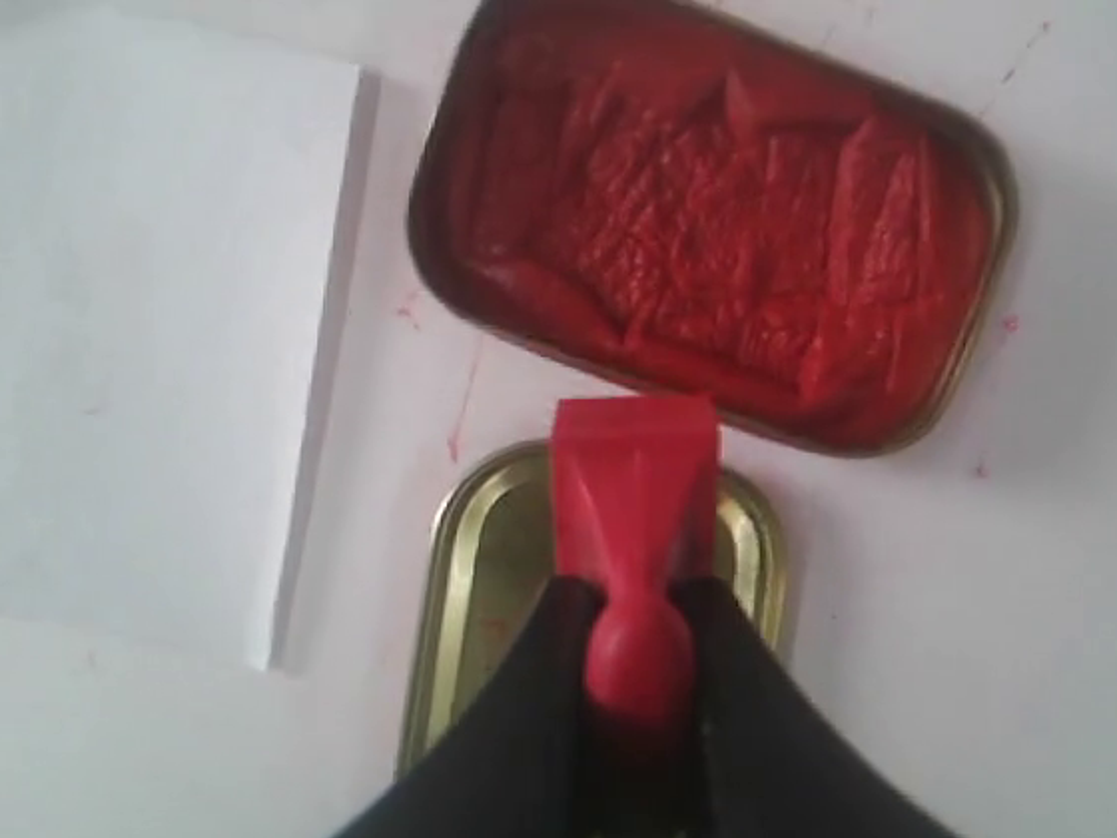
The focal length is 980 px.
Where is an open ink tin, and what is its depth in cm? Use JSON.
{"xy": [717, 222], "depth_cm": 23.5}
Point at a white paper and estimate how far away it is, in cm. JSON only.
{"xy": [160, 322], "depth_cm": 23.5}
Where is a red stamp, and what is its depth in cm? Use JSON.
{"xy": [633, 469], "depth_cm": 11.6}
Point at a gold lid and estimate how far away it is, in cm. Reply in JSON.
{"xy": [461, 579], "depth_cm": 23.7}
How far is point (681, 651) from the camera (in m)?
0.099
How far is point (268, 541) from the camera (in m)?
0.236
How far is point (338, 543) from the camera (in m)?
0.238
